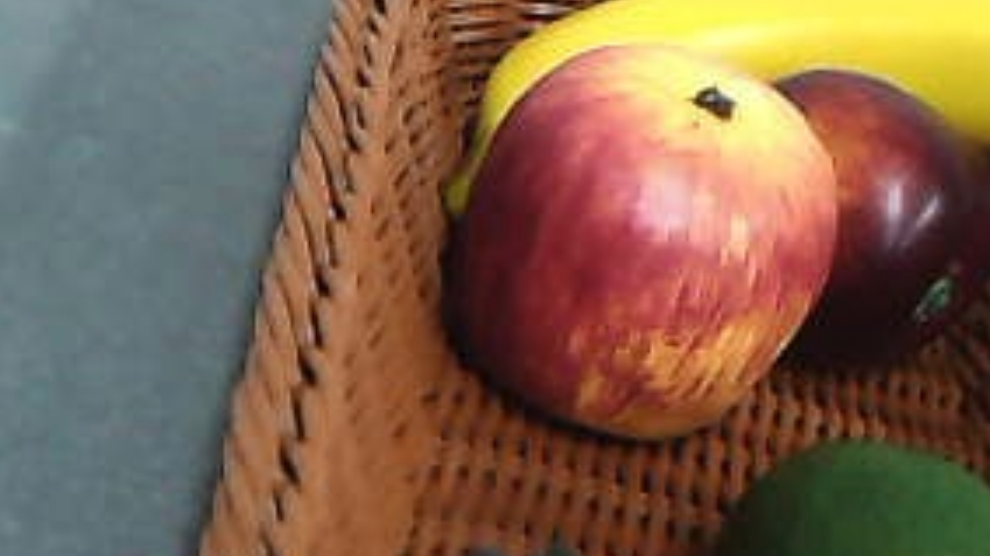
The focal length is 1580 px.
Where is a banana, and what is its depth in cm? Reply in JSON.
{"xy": [935, 57], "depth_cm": 36.9}
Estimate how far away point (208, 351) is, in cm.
31.3
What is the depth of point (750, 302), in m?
0.288
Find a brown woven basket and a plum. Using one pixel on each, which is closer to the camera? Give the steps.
Brown woven basket: at (316, 428), depth ≈ 21.6 cm
Plum: at (907, 211), depth ≈ 33.5 cm
Depths: 21.6 < 33.5
Answer: brown woven basket
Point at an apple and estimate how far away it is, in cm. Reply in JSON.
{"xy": [638, 239], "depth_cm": 28.0}
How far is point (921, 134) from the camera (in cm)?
34.4
